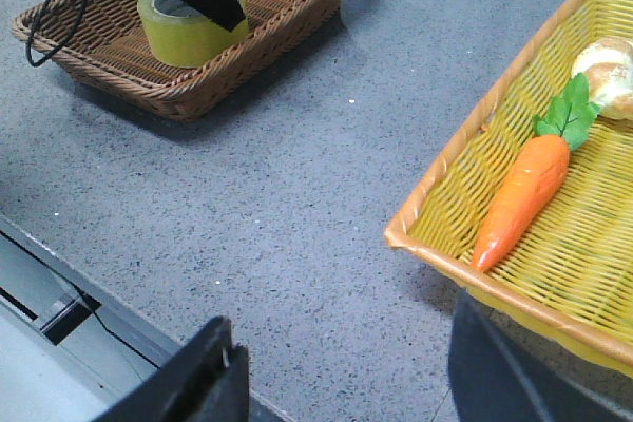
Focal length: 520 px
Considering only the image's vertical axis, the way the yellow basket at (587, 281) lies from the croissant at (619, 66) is down.
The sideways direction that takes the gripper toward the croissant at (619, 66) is right.
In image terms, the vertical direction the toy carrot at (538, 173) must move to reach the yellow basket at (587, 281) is down.
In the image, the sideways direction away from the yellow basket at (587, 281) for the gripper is left.
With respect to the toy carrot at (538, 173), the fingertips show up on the left side of the frame.
